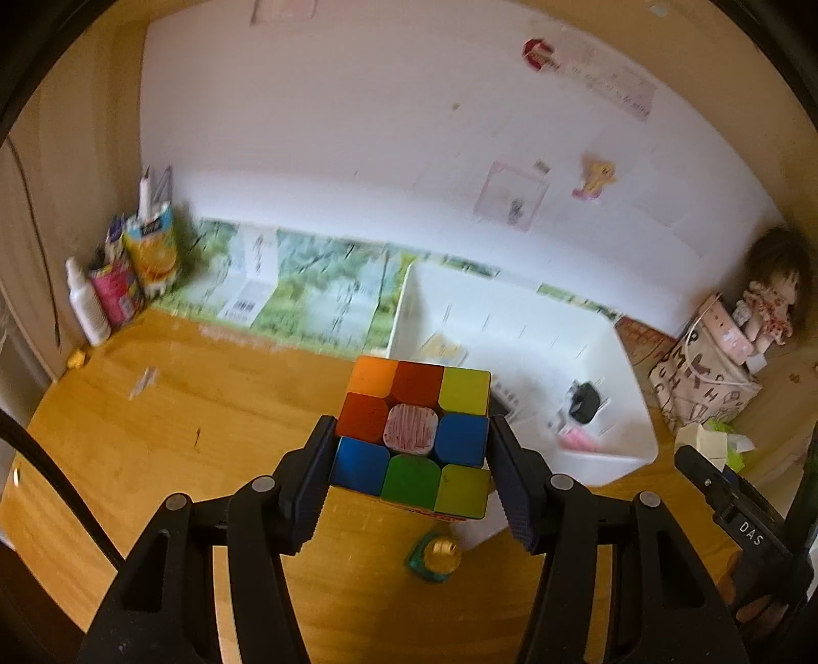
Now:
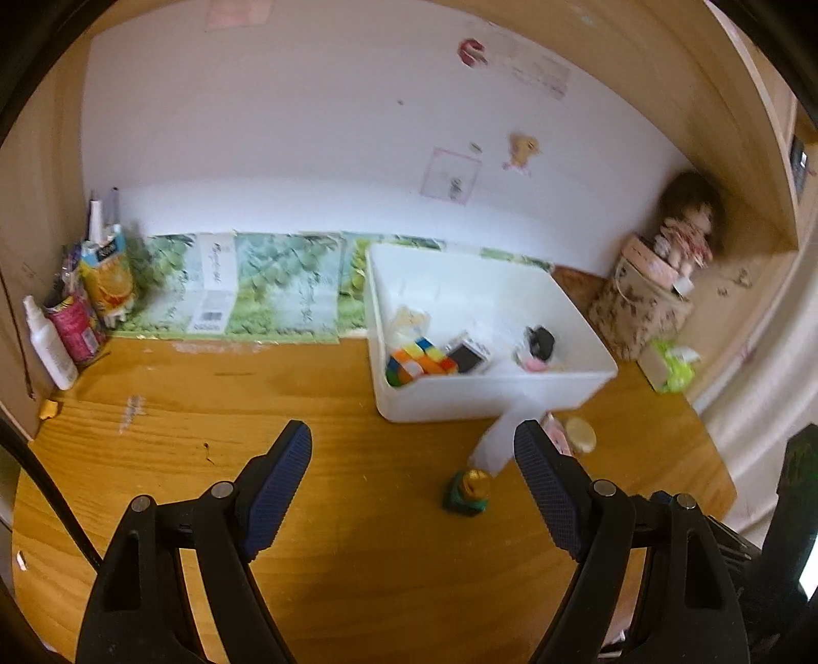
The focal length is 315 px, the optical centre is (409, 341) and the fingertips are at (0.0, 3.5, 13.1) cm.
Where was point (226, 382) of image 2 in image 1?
[235, 376]
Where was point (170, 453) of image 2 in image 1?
[165, 429]
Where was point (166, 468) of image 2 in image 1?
[158, 442]
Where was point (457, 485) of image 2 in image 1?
[423, 549]
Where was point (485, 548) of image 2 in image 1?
[438, 617]
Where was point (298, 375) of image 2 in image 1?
[304, 385]
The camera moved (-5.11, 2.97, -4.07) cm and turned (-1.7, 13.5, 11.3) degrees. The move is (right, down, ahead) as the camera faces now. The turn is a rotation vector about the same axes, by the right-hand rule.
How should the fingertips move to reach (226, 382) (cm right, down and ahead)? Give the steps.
Match in image 1: (235, 376)
Lens distortion: noticeable, but triangulation still works here
Without the rotation = (235, 376) rotated by (1.7, -13.5, -11.3) degrees = (135, 419)
Shift in x = 135 - 226 = -91 px
Pixels from centre = 135 - 409 = -274 px
Depth = (focal length * move right - pixels from centre * move ahead) / shift = (315 * (-5.11) - (-274) * (-4.07)) / (-91) = (-1609.65 - 1115.18) / (-91) = -2724.83 / (-91) = 29.9 cm
Right of the camera ~ -19.9 cm
Down from the camera ~ 4.5 cm
From the fingertips = (right, down, depth) - fingertips = (-19.9, 4.5, 29.9) - (0.0, 3.5, 13.1) = (-19.9, 1.0, 16.8) cm
If I closed now, would that point be between the fingertips? no
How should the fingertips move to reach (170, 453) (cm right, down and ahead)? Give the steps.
Match in image 1: (165, 429)
Lens distortion: too large to triangulate
Estimated depth ~ 22.6 cm
Right of the camera ~ -23.2 cm
Down from the camera ~ 11.0 cm
From the fingertips = (right, down, depth) - fingertips = (-23.2, 11.0, 22.6) - (0.0, 3.5, 13.1) = (-23.2, 7.5, 9.5) cm
If I closed now, would that point be between the fingertips? no
